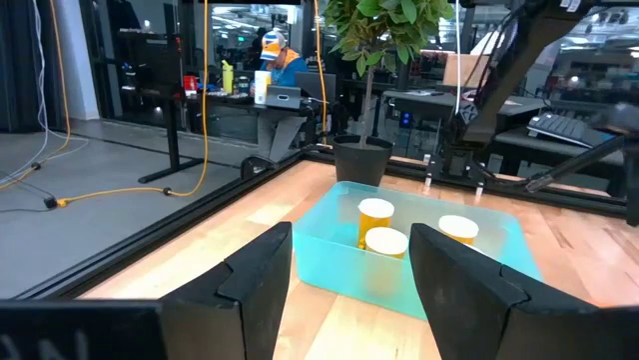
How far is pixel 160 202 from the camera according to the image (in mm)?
2478

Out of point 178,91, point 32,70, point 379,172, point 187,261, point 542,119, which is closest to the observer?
point 187,261

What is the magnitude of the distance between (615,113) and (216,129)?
4.481 m

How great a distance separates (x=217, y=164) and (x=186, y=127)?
3.911ft

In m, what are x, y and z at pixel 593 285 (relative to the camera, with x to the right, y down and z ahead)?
(0.345, 0.130, 0.407)

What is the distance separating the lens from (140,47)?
2.264 meters

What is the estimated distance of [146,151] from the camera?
3.645 m

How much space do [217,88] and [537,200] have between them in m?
2.247

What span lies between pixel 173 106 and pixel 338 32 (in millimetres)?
2666

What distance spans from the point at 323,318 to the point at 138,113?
5407mm

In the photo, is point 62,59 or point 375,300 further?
point 62,59

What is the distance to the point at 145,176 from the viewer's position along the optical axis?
2892 mm

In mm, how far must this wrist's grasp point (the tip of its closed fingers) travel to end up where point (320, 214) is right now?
307

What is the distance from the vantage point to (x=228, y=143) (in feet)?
13.848

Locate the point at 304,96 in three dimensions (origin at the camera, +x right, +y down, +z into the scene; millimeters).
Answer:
(-124, -582, 2174)

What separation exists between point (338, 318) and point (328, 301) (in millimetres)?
26

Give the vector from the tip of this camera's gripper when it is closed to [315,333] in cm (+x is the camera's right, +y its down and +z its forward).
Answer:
(-1.7, 12.3, 19.5)

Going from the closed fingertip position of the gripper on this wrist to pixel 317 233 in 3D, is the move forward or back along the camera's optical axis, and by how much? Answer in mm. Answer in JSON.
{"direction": "forward", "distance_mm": 301}

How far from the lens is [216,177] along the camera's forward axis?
303.7 cm

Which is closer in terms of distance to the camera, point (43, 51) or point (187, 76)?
point (187, 76)

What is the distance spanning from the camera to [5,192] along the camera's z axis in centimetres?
246.0

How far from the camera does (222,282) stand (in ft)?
0.217

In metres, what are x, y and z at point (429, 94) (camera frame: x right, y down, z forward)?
(0.439, -0.363, 1.320)

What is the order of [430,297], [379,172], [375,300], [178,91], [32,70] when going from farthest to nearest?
[32,70]
[178,91]
[379,172]
[375,300]
[430,297]

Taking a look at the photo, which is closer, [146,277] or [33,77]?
[146,277]

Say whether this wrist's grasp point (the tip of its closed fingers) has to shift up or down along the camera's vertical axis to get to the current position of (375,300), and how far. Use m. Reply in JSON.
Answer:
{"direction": "down", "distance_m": 0.105}

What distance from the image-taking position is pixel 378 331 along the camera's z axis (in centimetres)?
31.2
